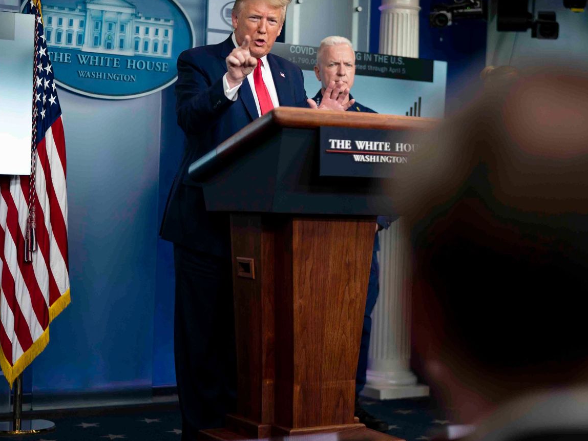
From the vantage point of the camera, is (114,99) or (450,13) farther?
(450,13)

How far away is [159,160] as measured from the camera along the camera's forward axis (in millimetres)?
4384

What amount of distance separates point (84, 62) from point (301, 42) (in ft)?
3.73

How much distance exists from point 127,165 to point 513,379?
410 cm

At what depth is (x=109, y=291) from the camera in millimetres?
4279

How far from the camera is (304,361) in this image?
1677mm

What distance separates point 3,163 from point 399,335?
2262 millimetres

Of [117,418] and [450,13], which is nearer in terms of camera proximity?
[117,418]

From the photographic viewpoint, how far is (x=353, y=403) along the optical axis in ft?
5.73

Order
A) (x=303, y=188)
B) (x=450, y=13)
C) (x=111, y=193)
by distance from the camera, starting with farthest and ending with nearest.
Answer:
(x=450, y=13) → (x=111, y=193) → (x=303, y=188)

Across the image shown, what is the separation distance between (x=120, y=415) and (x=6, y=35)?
183cm

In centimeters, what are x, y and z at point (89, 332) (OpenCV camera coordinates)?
(-100, 54, 423)

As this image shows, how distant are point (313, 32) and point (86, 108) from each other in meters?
1.26

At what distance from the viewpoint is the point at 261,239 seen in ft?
5.52

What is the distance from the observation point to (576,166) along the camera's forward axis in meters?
0.31

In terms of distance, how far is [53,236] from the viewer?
3699 mm

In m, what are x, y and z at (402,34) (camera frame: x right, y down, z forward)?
(0.60, -1.03, 4.77)

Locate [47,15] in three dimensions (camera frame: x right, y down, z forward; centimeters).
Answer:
(-116, -97, 411)

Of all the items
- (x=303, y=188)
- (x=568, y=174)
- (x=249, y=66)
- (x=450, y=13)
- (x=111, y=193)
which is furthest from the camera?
(x=450, y=13)

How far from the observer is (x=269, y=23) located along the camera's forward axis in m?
2.56

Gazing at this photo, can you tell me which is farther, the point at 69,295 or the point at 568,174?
the point at 69,295

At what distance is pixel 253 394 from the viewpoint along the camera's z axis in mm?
1742

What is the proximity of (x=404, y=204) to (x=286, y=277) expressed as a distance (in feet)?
4.29
